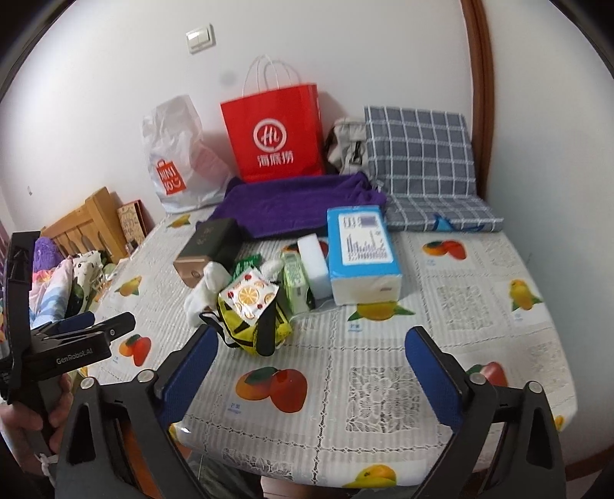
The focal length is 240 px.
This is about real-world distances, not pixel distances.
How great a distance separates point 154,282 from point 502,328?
602 mm

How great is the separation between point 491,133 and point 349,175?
0.482 m

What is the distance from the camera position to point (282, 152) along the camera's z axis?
54.7cm

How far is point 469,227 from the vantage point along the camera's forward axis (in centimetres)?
38.0

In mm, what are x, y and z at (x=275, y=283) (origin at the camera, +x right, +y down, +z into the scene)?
(-47, 28, 304)

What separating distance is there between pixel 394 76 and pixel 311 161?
355 mm

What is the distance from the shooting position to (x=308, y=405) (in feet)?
0.713

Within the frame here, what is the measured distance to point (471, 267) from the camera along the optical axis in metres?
0.325

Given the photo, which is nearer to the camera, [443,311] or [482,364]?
[482,364]

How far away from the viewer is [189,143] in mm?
470

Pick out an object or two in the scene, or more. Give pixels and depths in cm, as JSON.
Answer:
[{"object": "tissue pack", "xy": [362, 253], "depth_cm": 29.8}, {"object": "yellow bag", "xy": [249, 326], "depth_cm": 28.0}, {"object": "table", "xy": [479, 269], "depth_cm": 31.9}]

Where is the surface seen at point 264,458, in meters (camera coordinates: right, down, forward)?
(-0.049, 0.200, 0.174)

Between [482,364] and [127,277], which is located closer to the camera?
[482,364]

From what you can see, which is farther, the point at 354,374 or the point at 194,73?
the point at 194,73

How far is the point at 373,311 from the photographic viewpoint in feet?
0.979

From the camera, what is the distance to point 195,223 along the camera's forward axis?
0.551m

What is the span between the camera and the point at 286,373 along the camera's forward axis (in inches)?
9.80

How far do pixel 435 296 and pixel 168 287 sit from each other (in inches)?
17.89
